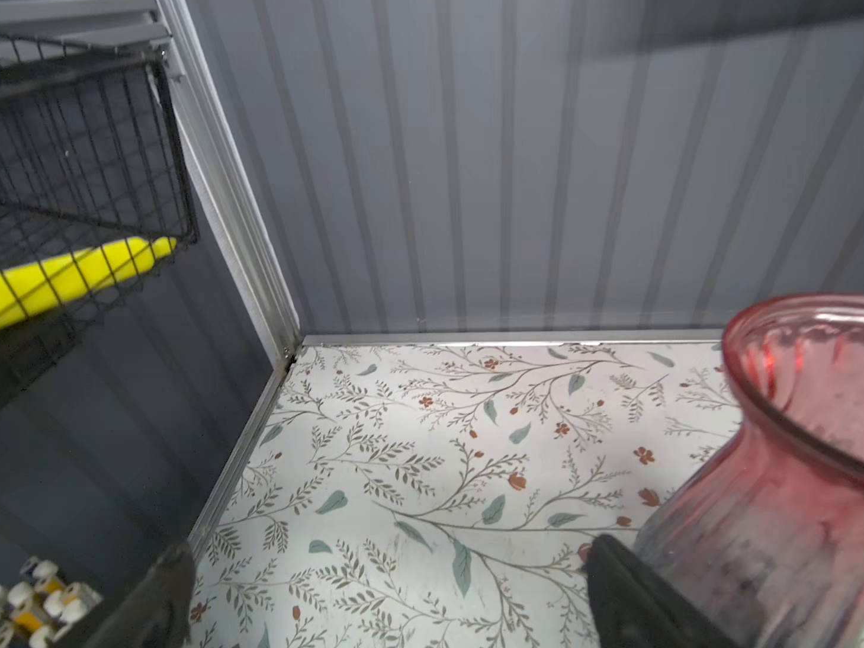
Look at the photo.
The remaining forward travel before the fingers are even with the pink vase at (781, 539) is 0.050 m.
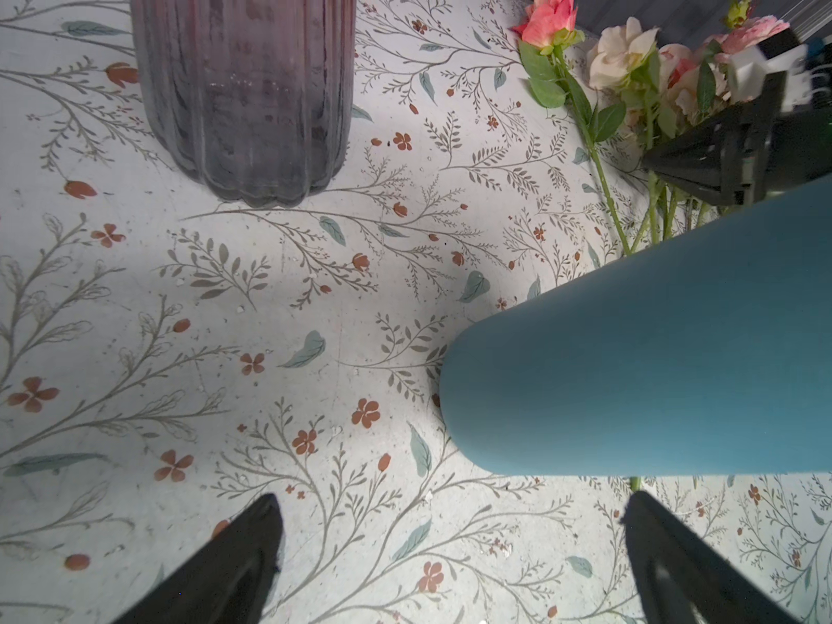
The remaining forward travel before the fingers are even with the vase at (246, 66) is 0.104 m.
